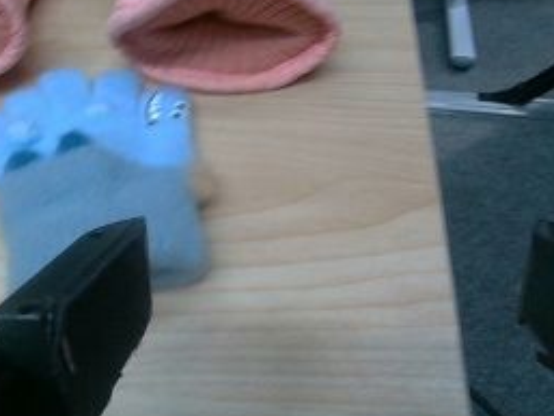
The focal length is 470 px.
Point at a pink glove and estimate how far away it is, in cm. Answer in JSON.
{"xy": [223, 29], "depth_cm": 20.5}
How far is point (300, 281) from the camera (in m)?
0.14
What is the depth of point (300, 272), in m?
0.15
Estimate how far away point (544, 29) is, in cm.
152.5
